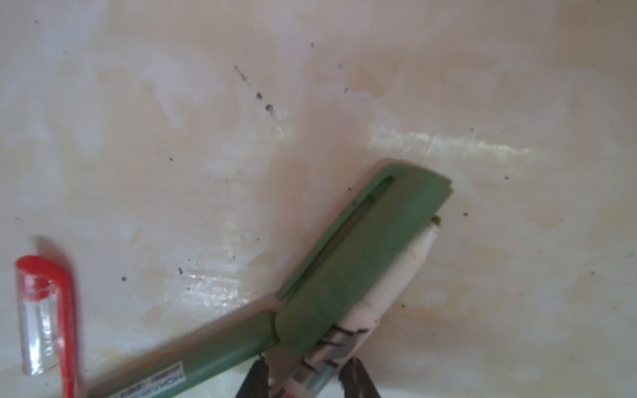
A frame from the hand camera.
A string stretched from the spot at (388, 339) to the spot at (118, 209) would measure 9.0 cm.
The spot at (616, 237) lies at roughly 8.6 cm from the camera.
Looking through the camera, the spot at (148, 280) is about 9.4 cm away.
The spot at (148, 280) and the spot at (616, 237) are 13.4 cm apart.
The z-distance from the camera to the spot at (348, 318) is 8.3 cm.
